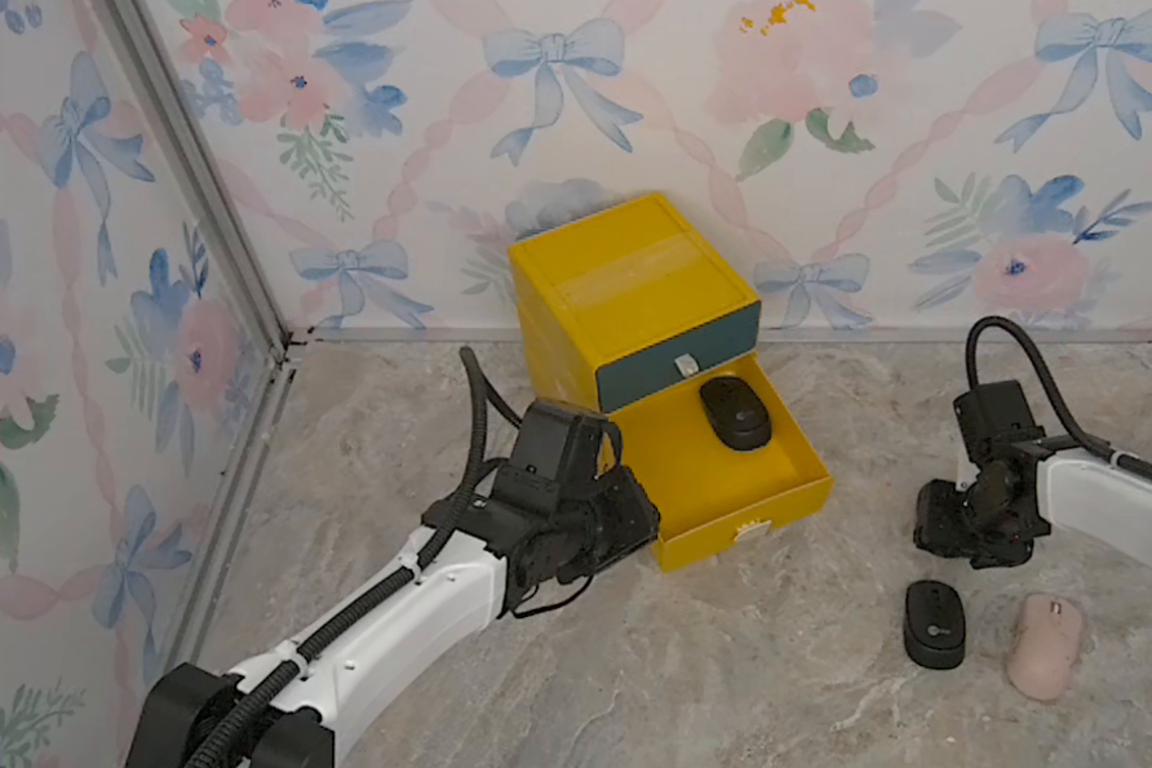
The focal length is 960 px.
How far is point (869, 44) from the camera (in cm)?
98.0
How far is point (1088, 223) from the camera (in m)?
1.155
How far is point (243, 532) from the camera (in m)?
1.072
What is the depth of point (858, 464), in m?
1.116
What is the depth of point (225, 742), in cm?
42.4
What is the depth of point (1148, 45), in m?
0.974
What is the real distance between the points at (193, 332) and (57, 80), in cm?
29.4
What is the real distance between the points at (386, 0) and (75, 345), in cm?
43.5
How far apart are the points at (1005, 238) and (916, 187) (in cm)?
14.1
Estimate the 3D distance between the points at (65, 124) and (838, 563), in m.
0.846
